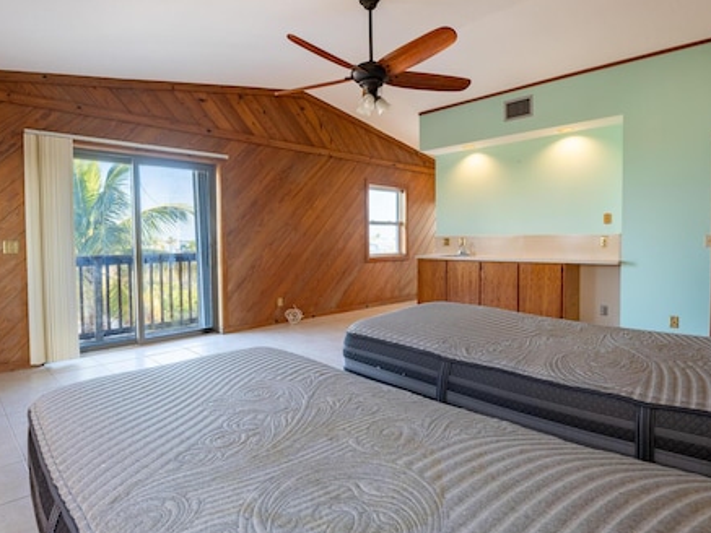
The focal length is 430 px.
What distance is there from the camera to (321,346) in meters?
4.75

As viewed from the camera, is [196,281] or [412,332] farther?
[196,281]

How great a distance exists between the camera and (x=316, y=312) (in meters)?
6.47

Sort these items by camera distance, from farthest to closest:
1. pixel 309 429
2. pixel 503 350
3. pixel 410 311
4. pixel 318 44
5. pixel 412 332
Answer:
1. pixel 318 44
2. pixel 410 311
3. pixel 412 332
4. pixel 503 350
5. pixel 309 429

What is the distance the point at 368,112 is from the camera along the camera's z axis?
3.31 meters

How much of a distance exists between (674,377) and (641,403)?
8.6 inches

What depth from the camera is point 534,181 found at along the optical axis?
18.1 ft

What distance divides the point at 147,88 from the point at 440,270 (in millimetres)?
4150

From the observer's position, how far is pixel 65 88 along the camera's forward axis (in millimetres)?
4094

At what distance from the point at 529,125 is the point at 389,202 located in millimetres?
2957

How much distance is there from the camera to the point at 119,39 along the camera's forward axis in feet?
11.3

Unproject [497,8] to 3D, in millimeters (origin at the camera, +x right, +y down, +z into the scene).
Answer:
(1200, -2201, 3646)

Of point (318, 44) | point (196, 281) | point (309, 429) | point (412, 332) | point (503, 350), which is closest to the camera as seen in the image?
point (309, 429)

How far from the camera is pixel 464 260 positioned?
5587 mm

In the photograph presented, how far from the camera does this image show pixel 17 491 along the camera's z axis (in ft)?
6.95

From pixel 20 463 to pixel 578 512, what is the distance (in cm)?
281

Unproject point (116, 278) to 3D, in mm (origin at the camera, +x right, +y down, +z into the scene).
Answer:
(-2615, 128, 4633)

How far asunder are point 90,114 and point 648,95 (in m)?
5.56

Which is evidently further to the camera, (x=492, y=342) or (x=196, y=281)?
(x=196, y=281)

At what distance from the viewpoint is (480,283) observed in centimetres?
546

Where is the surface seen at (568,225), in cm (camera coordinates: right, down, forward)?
(255, -51, 525)

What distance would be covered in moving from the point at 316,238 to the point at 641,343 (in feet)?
15.4
